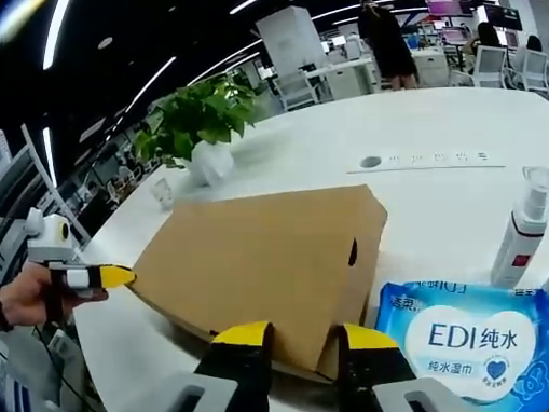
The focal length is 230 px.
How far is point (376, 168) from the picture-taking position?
0.369 metres

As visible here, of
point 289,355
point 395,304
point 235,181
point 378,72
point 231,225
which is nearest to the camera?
point 289,355

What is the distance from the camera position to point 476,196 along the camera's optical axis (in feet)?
0.716

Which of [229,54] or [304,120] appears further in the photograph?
[229,54]

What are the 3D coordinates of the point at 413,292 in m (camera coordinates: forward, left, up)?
(0.145, -0.107, -0.068)

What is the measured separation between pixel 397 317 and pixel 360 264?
0.059 metres

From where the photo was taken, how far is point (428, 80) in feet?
6.531

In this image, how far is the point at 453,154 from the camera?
0.995 ft

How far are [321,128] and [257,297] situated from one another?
0.610m

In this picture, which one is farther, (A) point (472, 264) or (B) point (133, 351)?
(B) point (133, 351)

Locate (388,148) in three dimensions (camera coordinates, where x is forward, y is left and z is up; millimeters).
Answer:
(406, -225, 119)

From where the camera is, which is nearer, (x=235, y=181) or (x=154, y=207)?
(x=235, y=181)

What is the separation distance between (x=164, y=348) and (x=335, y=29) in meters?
6.600

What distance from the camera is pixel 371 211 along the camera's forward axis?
0.523ft

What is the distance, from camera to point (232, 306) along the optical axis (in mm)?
139

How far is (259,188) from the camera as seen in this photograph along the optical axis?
501 millimetres

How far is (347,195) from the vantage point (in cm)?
16.7

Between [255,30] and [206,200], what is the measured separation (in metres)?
5.759

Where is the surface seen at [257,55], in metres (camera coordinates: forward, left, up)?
(4.884, 0.561, 3.808)

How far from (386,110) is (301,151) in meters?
0.303

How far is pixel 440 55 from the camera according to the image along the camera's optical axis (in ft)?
5.727

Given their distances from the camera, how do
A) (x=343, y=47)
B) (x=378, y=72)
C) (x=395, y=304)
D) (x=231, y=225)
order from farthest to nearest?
(x=343, y=47)
(x=378, y=72)
(x=231, y=225)
(x=395, y=304)

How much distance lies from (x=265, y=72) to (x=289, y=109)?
2716 millimetres
